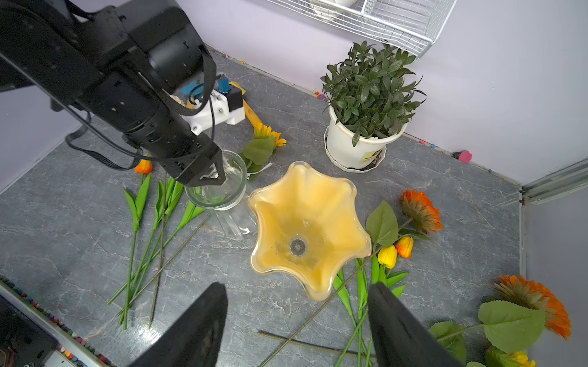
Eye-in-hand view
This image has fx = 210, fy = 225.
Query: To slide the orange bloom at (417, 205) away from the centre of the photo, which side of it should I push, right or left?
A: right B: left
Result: B
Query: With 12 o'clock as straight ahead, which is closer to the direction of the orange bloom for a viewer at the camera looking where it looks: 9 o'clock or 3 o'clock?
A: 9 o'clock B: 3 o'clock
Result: B
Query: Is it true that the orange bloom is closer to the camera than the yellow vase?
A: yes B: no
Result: B
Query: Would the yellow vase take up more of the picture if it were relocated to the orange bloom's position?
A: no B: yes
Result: A
